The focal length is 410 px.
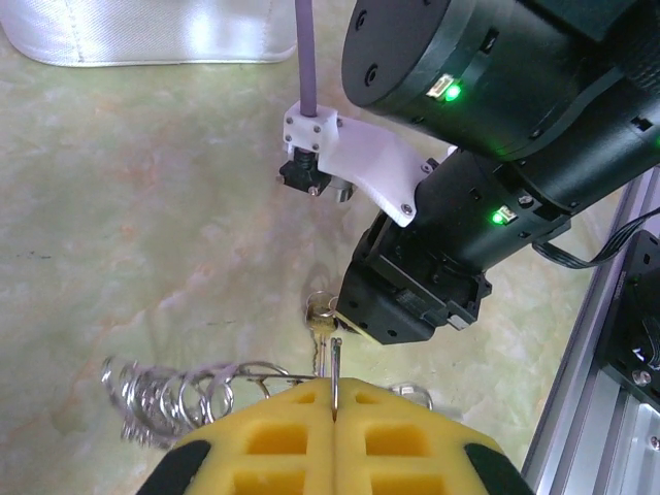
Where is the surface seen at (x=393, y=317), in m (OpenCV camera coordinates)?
(0.034, 0.037, 0.216)

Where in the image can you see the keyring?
(335, 363)

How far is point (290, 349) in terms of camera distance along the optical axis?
27.3 cm

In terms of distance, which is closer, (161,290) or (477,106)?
(477,106)

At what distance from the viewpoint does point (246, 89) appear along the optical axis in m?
0.379

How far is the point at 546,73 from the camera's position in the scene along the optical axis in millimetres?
111

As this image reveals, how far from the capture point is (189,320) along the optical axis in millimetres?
262

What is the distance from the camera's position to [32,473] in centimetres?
20.3

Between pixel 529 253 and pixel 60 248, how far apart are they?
387mm

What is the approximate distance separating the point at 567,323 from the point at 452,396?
0.483 feet

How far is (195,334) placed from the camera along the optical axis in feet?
0.849

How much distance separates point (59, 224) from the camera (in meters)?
0.266

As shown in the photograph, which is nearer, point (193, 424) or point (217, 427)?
point (217, 427)

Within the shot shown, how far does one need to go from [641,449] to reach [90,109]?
51.1 centimetres

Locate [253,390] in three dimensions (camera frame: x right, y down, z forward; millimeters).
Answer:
(-48, 90, 253)

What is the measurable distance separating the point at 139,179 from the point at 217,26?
153 mm

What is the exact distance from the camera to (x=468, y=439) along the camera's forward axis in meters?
0.065
